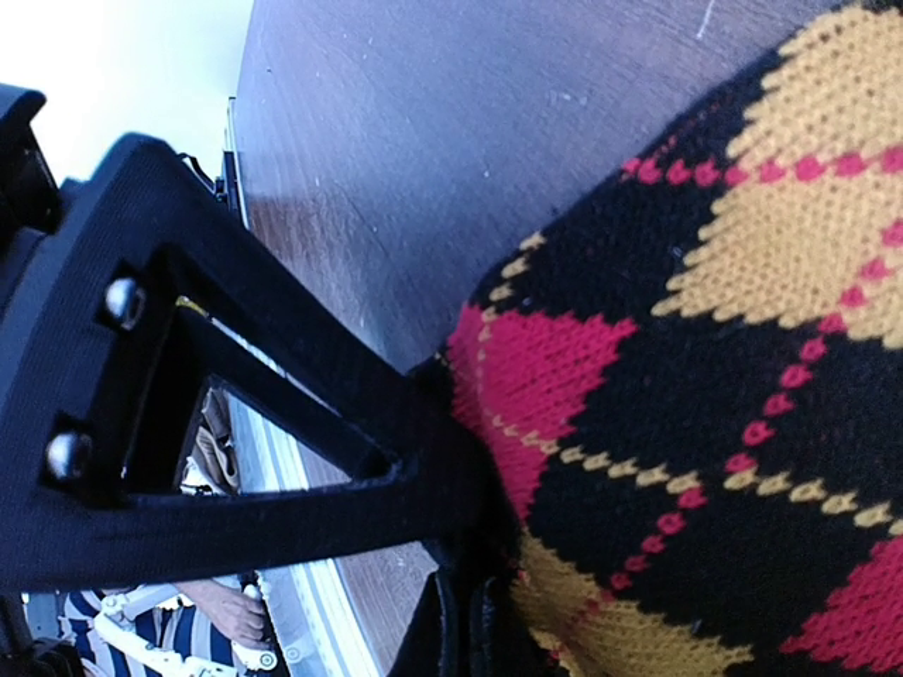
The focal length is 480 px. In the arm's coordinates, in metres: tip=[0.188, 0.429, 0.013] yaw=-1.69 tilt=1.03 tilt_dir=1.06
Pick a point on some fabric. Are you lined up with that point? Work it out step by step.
Fabric: pixel (675, 370)
Going straight down, the gripper lands at: (486, 583)
Offset right in the picture: about 0.049 m
Offset up in the picture: about 0.054 m
Picture right, in the arm's axes = (cos(yaw), sin(yaw)) = (cos(-1.69), sin(-1.69)) = (-0.119, -0.993)
Picture up, in the arm's axes = (-sin(yaw), cos(yaw)) = (0.993, -0.119)
Move = offset right * picture right + offset up * picture up = 0.049 * (-0.119, -0.993) + 0.054 * (0.993, -0.119) = (0.048, -0.055) m
Goal = tip + move = (0.188, 0.429) + (0.048, -0.055) = (0.236, 0.374) m
Distance to move = sqrt(0.048^2 + (-0.055)^2) = 0.073 m
Lined up (within 0.02 m)? 0.073 >= 0.02, so no
